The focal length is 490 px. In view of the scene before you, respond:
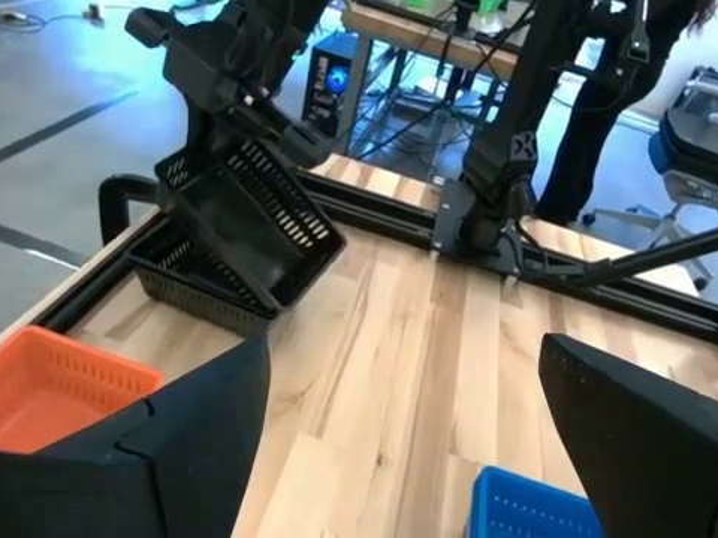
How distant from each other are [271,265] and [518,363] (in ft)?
0.961

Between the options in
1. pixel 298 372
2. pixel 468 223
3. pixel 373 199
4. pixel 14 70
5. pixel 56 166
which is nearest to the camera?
pixel 298 372

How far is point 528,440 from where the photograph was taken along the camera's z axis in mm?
458

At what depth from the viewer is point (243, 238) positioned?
52.8 cm

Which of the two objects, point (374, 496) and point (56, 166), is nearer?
point (374, 496)

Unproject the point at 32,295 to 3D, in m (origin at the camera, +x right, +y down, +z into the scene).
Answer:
(-1.005, 0.080, 1.479)

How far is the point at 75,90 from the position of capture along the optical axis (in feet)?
8.458

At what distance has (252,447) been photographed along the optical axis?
9.3cm

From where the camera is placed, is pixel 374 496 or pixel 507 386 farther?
pixel 507 386

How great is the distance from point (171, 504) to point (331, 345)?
43.1 centimetres

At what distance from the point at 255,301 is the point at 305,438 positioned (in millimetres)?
129

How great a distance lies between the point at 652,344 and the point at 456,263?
271mm

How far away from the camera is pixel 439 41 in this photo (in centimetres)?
177.9

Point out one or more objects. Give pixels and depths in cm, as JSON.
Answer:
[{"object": "black basket", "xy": [258, 224], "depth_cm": 54.0}]

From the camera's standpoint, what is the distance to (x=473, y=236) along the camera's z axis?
2.110 feet

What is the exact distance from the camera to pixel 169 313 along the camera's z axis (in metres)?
0.478

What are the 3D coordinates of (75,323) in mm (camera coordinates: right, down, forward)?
(-259, 50, 440)

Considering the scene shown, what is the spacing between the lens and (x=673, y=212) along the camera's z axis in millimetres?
2419
